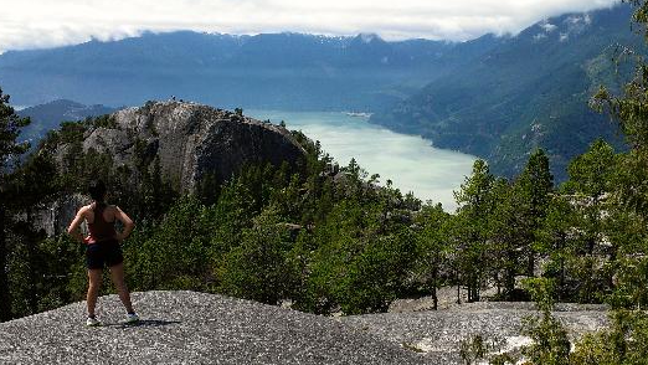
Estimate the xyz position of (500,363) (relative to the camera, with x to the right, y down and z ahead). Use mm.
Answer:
(5530, 5655, 19762)

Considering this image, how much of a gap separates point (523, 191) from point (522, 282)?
141 ft

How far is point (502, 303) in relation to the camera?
51.3 metres

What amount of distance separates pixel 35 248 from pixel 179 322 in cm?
2992

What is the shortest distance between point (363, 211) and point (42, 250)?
40.0m

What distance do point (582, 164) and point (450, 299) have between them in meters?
25.8

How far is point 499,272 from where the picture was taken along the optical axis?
6905cm

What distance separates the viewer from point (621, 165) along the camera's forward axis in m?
17.7

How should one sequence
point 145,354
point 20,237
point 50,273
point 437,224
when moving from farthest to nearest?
1. point 437,224
2. point 50,273
3. point 20,237
4. point 145,354

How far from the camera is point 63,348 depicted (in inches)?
680

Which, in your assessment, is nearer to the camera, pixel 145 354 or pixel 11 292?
pixel 145 354

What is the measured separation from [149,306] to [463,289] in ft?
200

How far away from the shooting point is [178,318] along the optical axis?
20290mm

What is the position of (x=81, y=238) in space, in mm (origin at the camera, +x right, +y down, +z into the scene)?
(-6801, 1584, 17245)

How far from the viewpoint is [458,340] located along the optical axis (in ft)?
119

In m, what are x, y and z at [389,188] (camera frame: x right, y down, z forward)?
(7.97, 0.69, 76.78)

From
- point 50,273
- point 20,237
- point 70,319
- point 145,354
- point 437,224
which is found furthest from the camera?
point 437,224

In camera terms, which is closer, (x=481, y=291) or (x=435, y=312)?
(x=435, y=312)

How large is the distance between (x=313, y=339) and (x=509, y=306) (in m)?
33.4

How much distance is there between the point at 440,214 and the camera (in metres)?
64.5

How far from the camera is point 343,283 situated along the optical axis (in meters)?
56.9

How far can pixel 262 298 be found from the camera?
188ft

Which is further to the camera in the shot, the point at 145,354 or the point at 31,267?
the point at 31,267
